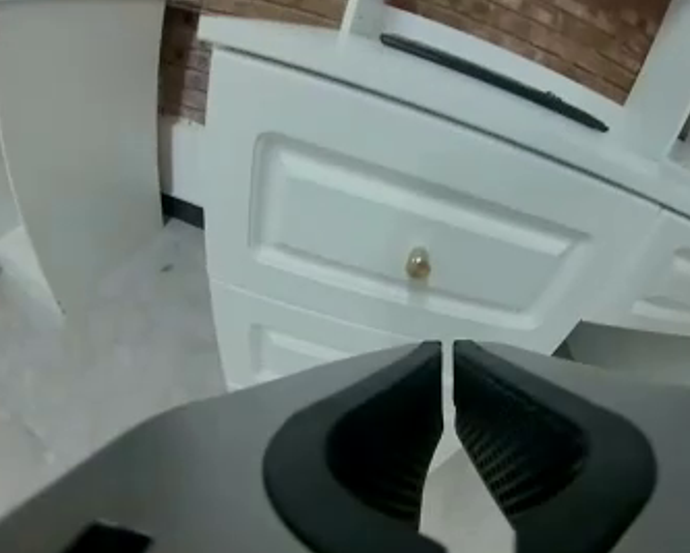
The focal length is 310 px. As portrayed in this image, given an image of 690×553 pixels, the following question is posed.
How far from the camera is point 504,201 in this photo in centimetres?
20.9

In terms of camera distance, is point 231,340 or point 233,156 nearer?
point 233,156

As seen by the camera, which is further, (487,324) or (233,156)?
(487,324)

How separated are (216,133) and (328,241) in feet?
0.40

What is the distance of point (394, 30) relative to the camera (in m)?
0.56

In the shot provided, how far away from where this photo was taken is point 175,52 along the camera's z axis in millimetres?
825

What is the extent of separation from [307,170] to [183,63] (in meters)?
0.96

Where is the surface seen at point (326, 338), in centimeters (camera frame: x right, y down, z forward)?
(-2.1, 6.8, 36.5)

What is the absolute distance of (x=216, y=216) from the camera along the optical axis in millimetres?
283

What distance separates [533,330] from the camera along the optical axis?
0.964ft

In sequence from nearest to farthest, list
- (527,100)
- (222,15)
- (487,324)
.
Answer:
(487,324)
(527,100)
(222,15)

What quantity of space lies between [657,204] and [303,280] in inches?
12.88

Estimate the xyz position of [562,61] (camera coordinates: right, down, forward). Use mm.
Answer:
(542, -554, 551)

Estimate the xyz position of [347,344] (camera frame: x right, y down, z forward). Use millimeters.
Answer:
(1, 76, 365)

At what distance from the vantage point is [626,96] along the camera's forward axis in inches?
21.41

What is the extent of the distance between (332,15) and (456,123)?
2.432 ft

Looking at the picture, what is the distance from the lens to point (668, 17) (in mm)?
317

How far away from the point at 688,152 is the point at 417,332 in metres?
0.98

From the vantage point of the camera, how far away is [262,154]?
23.4 cm

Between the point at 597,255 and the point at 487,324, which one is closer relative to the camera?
the point at 597,255

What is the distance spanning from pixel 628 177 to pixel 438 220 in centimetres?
15.7

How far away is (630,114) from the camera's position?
1.631ft

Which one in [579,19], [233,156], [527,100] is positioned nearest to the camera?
[233,156]
